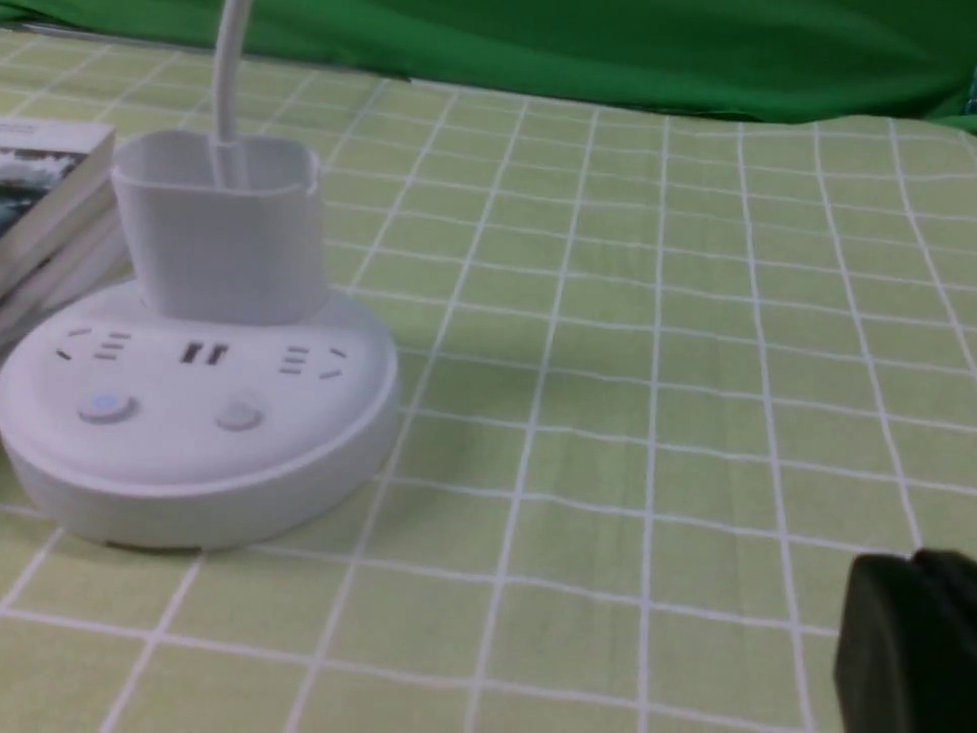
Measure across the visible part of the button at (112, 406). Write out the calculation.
Physical size ≈ 1.8 cm
Edge pixels: (78, 406), (135, 406)
Size in pixels = 135 - 78 = 57 px
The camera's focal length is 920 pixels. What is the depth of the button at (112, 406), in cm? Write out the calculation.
Distance = focal length · physical size / size in pixels = 920 · 1.8 / 57 = 29.1 cm
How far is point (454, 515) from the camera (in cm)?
32.2
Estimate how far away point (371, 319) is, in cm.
36.2
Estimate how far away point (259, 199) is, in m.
0.317
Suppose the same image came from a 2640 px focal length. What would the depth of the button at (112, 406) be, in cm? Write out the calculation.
Distance = focal length · physical size / size in pixels = 2640 · 1.8 / 57 = 83.4 cm
